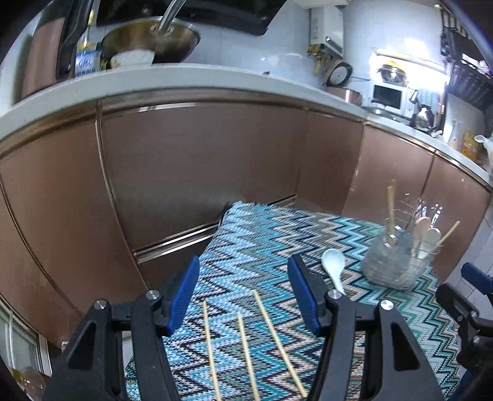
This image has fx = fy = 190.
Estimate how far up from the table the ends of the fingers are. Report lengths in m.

The tips are 0.171 m up.

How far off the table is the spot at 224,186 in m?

It's 0.061 m up.

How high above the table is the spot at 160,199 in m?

Its height is 0.073 m.

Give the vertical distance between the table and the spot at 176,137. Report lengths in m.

It's 0.199 m up.

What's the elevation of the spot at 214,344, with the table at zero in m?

It's 0.000 m up.

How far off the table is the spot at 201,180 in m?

It's 0.092 m up.

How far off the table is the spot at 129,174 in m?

It's 0.147 m up.

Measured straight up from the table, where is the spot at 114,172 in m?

Its height is 0.160 m.

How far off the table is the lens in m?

It's 0.271 m up.

